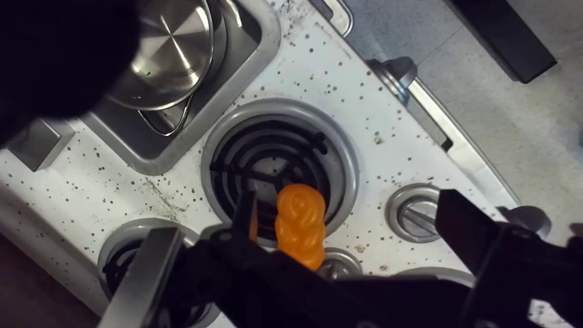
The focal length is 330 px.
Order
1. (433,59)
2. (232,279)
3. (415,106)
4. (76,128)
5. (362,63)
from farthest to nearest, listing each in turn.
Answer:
(433,59), (415,106), (76,128), (362,63), (232,279)

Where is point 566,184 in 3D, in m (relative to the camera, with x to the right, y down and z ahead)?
(0.656, 0.046, 0.797)

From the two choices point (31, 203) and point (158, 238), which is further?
point (31, 203)

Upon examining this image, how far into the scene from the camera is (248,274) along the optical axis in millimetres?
92

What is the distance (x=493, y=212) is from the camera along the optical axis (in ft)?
0.88

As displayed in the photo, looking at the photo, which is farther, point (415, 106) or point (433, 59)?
point (433, 59)

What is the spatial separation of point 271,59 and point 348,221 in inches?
5.88

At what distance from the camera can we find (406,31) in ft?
2.51

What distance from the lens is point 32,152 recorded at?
0.984 ft

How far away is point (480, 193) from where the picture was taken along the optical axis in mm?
265

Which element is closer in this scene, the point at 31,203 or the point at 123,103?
the point at 123,103

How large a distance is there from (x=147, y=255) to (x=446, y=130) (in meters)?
0.36

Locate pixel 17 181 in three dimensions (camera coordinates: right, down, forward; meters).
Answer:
(-0.273, 0.016, 0.334)

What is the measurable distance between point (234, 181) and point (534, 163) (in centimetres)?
80.6

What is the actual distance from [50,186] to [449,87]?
2.572 feet

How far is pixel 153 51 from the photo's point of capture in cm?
28.2

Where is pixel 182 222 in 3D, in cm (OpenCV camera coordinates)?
(-10.5, 5.5, 32.2)

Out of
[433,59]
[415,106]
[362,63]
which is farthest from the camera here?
[433,59]

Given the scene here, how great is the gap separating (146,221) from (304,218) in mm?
170

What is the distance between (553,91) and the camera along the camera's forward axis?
2.438 ft

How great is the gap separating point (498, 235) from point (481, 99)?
771 mm

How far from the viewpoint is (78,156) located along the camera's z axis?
12.44 inches

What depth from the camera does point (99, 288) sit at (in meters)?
0.36
